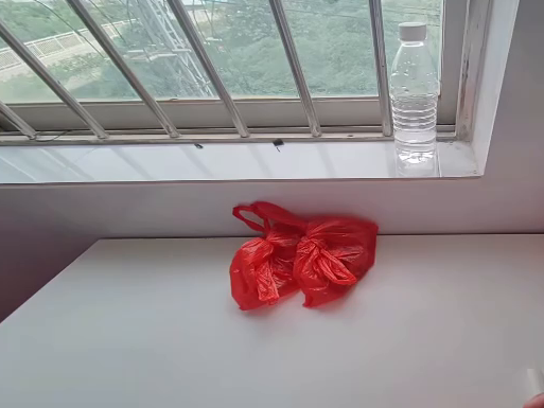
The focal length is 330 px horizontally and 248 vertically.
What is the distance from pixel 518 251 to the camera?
1.542 ft

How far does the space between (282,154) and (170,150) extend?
21.0 cm

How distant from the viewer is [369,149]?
62.5 cm

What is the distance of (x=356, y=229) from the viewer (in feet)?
1.731

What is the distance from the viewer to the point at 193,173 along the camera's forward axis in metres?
0.816

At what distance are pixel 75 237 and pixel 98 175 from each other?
0.175 metres

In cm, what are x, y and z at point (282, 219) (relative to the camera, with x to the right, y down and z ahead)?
(1.7, 3.3, 59.3)

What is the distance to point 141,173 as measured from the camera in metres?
0.865

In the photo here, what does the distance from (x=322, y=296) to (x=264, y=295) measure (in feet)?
0.254

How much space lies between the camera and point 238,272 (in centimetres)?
53.7

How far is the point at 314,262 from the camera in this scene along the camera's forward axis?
1.672 ft

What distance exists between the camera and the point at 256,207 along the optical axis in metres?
0.612

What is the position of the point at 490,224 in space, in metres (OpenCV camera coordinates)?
(0.376, 0.042, 0.517)

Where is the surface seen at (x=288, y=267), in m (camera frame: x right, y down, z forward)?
(0.023, 0.129, 0.541)

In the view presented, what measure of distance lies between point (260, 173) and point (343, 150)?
185 millimetres

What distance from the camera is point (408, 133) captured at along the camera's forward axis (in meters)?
0.470
